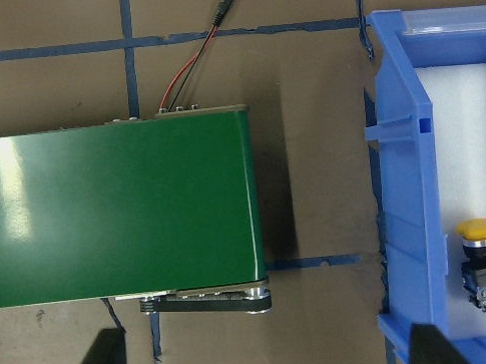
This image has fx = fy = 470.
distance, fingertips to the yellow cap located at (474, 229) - 32.8 centimetres
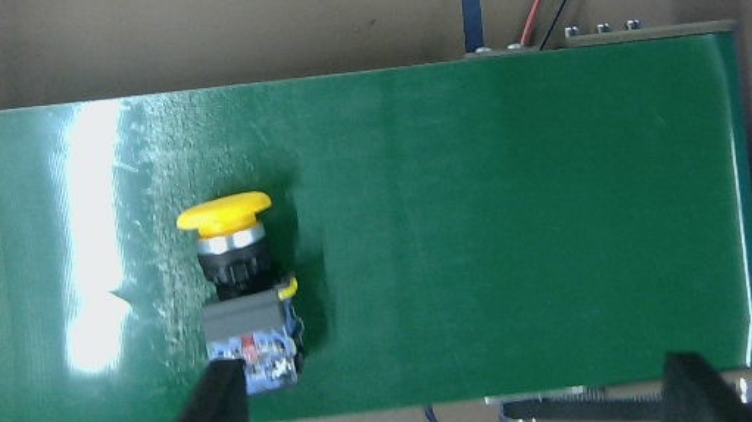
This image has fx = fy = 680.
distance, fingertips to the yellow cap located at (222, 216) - 15.8 centimetres
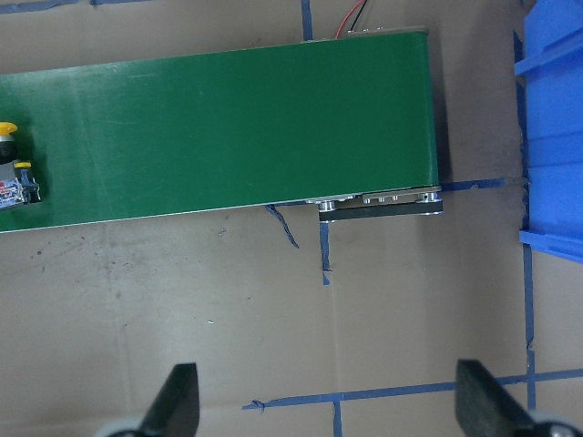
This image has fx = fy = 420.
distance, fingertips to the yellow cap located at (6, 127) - 40.0 centimetres
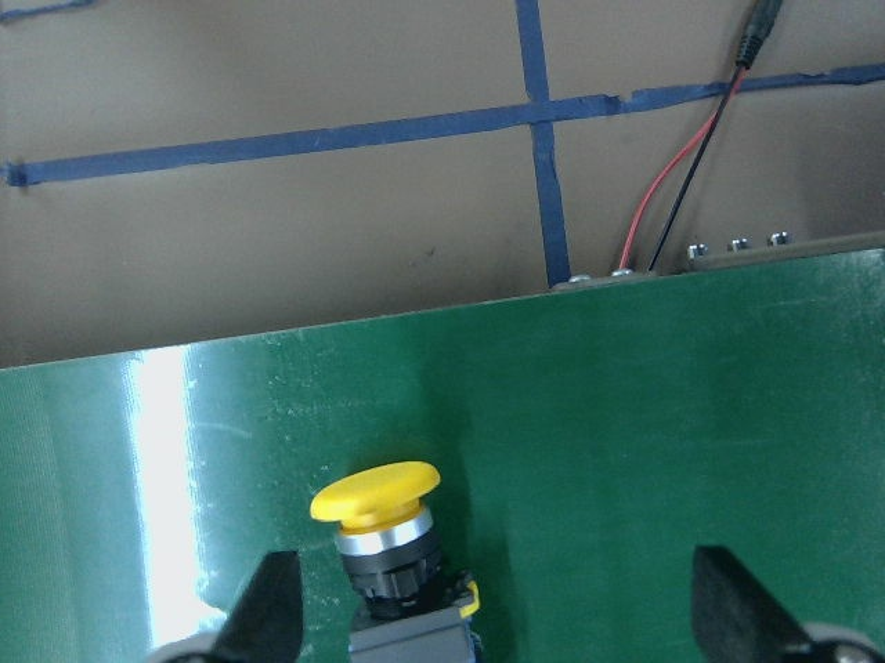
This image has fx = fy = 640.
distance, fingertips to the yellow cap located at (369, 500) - 4.7 centimetres
